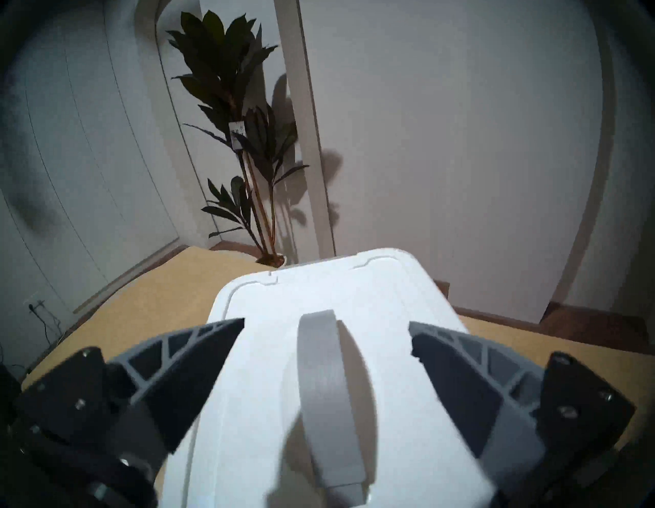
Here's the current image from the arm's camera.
what depth is the white lid at <390, 301> at
Use cm. -> Roughly 21.9 cm.
what depth is the grey handle at <323, 373> at
Use cm. -> Roughly 12.6 cm.
what depth is pixel <541, 274> at
Use cm. -> Roughly 103.4 cm.
what depth is pixel <405, 122> at
Use cm. -> Roughly 113.2 cm.
